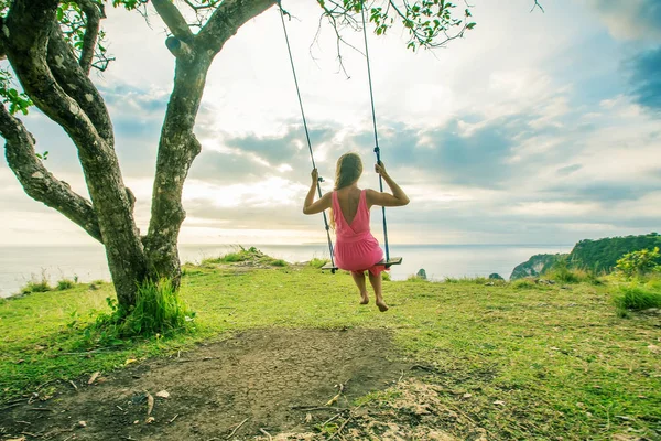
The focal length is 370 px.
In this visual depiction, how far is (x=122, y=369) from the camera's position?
13.6 feet

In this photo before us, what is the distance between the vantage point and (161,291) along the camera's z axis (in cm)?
536

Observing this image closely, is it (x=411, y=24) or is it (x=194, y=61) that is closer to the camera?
(x=194, y=61)

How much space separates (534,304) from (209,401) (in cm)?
638

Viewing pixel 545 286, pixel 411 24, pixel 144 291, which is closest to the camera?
pixel 144 291

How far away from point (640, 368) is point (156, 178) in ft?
21.1

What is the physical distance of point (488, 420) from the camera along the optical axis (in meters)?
2.95

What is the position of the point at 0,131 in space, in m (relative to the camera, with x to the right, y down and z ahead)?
(-4.37, -1.18, 4.92)

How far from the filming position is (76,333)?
17.5 feet

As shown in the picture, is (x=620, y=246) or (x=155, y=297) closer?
(x=155, y=297)

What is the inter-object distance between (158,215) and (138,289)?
1.10 m

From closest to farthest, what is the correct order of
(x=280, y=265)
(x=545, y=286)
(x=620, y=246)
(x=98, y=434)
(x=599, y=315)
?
(x=98, y=434)
(x=599, y=315)
(x=545, y=286)
(x=280, y=265)
(x=620, y=246)

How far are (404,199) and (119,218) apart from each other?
3.99 m

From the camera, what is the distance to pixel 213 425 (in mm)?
2996

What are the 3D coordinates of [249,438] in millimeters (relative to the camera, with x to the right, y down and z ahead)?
(-607, 1631, 2781)

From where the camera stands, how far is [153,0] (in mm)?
5418

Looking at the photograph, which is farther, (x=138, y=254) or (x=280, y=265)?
(x=280, y=265)

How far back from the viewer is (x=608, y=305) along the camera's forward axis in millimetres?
6941

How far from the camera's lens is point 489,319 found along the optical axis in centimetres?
618

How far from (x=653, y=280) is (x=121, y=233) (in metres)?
9.98

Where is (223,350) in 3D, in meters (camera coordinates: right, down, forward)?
(-1.38, 1.66, 4.77)

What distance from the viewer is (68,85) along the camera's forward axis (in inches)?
206

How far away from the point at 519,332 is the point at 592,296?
3909 mm
